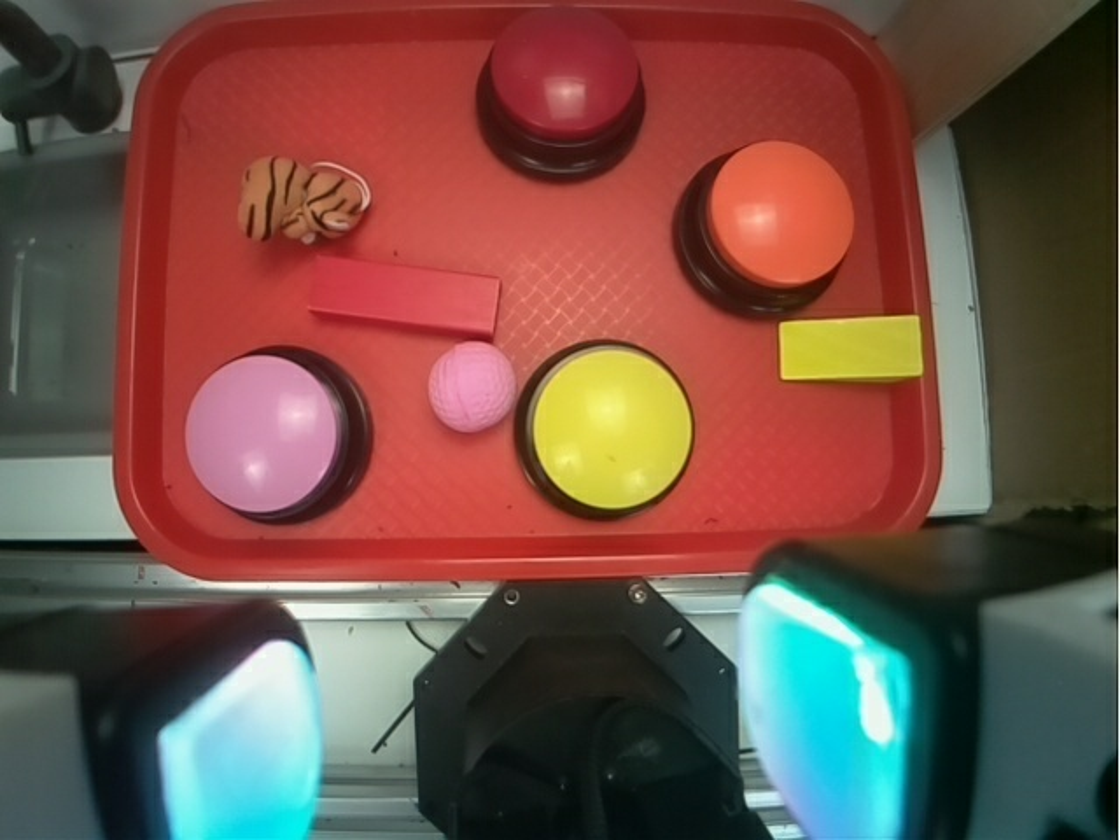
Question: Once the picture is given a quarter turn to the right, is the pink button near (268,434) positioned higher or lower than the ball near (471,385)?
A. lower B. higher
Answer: B.

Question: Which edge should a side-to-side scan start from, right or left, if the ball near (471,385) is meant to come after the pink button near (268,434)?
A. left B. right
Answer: A.

